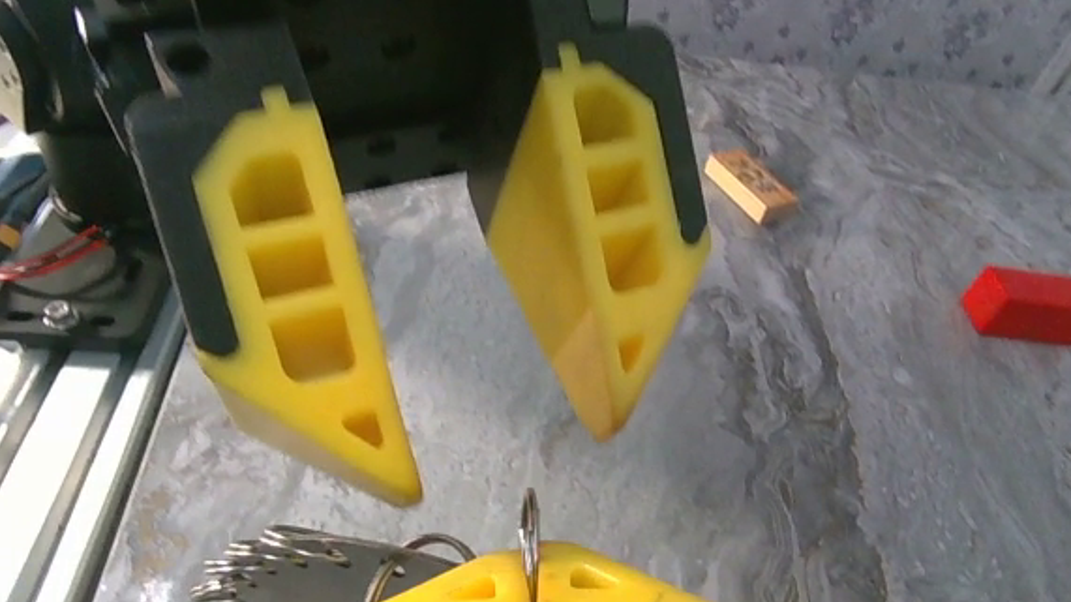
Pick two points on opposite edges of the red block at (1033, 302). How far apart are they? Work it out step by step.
True span ≈ 3.9 cm
Edges: (1029, 340), (1038, 273)
Span in pixels = √((1038 − 1029)² + (340 − 273)²) = 68 px
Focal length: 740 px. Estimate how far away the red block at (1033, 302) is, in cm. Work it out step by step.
Distance = focal length × true span / span in pixels = 740 × 3.9 / 68 = 42.4 cm
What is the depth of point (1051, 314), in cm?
40.6
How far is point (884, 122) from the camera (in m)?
0.595
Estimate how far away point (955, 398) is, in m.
0.382
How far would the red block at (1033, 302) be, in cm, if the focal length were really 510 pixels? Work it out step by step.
Distance = focal length × true span / span in pixels = 510 × 3.9 / 68 = 29.2 cm
